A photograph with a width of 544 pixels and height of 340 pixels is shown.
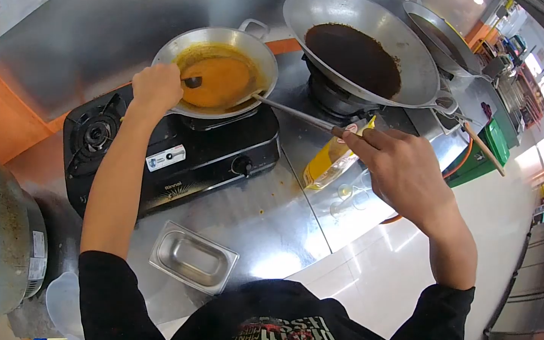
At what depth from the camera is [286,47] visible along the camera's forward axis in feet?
3.032

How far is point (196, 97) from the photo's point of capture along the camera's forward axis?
1.665 ft

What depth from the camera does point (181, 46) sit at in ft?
1.690

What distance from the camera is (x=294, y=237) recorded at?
1.940 ft

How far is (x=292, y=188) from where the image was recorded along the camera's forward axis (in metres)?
0.642

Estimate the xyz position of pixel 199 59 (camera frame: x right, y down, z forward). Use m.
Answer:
(-0.186, -0.295, 0.548)

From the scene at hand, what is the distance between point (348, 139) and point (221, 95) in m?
0.351

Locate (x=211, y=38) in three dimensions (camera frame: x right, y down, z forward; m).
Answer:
(-0.154, -0.357, 0.542)

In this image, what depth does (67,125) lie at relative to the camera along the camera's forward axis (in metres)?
0.446

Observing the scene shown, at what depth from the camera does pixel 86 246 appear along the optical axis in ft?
0.664

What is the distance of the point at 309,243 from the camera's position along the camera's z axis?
0.595 metres

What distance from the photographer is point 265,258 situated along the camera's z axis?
0.567m

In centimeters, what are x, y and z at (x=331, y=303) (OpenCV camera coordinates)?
(13.4, 28.0, 42.5)
